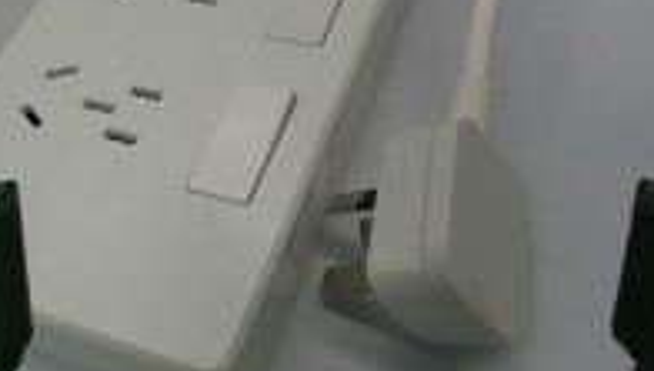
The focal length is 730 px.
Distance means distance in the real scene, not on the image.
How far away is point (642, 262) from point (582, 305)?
0.209 ft

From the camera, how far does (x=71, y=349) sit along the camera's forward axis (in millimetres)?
139

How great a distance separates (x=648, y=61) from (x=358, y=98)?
3.02 inches

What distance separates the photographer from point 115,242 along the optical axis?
13.9 cm

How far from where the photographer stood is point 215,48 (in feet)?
0.546

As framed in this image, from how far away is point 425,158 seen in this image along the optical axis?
133mm

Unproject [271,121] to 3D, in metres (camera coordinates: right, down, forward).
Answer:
(-0.012, -0.013, 0.152)

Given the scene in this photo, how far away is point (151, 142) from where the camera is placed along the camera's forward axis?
0.499ft

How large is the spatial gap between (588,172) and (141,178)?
0.101 m

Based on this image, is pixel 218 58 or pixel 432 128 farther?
pixel 218 58

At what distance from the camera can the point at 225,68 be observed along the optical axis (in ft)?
0.534

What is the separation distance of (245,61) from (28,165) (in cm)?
5.3

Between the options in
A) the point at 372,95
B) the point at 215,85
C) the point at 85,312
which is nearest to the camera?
the point at 85,312

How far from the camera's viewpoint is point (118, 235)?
0.457ft

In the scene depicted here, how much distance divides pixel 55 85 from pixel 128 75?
0.058 ft

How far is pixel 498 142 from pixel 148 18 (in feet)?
0.295

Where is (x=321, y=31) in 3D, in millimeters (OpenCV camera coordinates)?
(-1, -35, 166)

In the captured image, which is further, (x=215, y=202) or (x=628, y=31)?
(x=628, y=31)

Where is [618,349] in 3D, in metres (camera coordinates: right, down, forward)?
(0.057, 0.032, 0.149)

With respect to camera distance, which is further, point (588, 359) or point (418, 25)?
point (418, 25)

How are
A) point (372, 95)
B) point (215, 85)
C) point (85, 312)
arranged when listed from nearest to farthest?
point (85, 312) → point (215, 85) → point (372, 95)

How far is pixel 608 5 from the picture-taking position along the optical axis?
20.2 centimetres

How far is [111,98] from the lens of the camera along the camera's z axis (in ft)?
0.524
